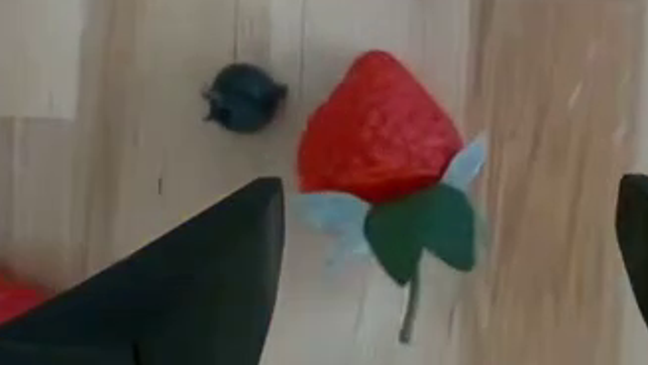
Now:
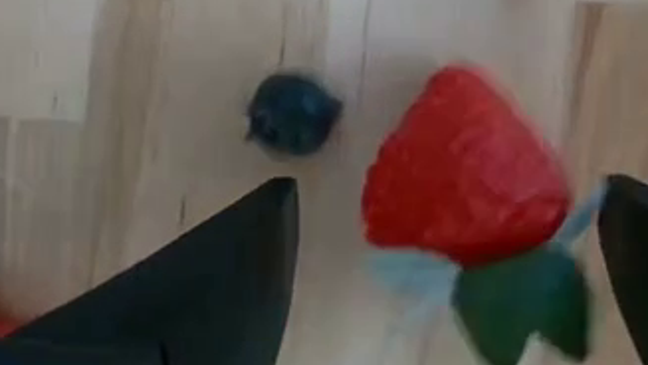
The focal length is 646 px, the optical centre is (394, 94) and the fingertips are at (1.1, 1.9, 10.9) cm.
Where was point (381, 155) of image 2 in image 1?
[310, 123]
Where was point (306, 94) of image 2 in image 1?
[253, 81]
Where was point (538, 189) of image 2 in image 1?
[432, 141]
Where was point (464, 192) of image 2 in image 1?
[373, 146]
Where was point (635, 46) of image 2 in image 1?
[522, 27]
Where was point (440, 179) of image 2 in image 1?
[354, 137]
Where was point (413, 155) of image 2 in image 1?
[336, 122]
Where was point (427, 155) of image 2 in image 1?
[344, 120]
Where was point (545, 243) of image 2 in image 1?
[438, 182]
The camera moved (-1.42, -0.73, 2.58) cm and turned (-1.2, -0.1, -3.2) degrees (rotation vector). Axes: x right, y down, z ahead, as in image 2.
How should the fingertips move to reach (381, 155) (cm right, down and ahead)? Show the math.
Same point in image 1: (310, 123)
Lens distortion: small
Corrected for the turn = (310, 123) rotated by (1.2, 0.1, 3.2) degrees = (310, 105)
Parallax in x = 310 - 381 = -71 px
Pixels from centre = 310 - 394 = -84 px
Depth = (focal length * move right - pixels from centre * move ahead) / parallax = (646 * (-1.42) - (-84) * 2.58) / (-71) = (-917.32 - (-216.72)) / (-71) = -700.6 / (-71) = 9.9 cm
Right of the camera = (x - centre x) * depth / focal length = (381 - 394) * 9.9 / 646 = -0.2 cm
Down from the camera = (y - centre y) * depth / focal length = (155 - 94) * 9.9 / 646 = 0.9 cm
From the fingertips = (right, down, depth) - fingertips = (-0.2, 0.9, 9.9) - (1.1, 1.9, 10.9) = (-1.3, -1.0, -1.0) cm
Between the fingers? maybe
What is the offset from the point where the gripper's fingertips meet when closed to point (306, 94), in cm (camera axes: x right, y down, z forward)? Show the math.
Same point in image 1: (253, 81)
Lens distortion: small
Corrected for the turn = (253, 81) rotated by (1.2, 0.1, 3.2) degrees = (255, 60)
Parallax in x = 255 - 306 = -51 px
Pixels from centre = 255 - 394 = -139 px
Depth = (focal length * move right - pixels from centre * move ahead) / parallax = (646 * (-1.42) - (-139) * 2.58) / (-51) = (-917.32 - (-358.62)) / (-51) = -558.7 / (-51) = 11.0 cm
Right of the camera = (x - centre x) * depth / focal length = (306 - 394) * 11.0 / 646 = -1.5 cm
Down from the camera = (y - centre y) * depth / focal length = (94 - 94) * 11.0 / 646 = 0.0 cm
From the fingertips = (right, down, depth) - fingertips = (-1.5, 0.0, 11.0) - (1.1, 1.9, 10.9) = (-2.6, -1.9, 0.1) cm
Between the fingers? maybe
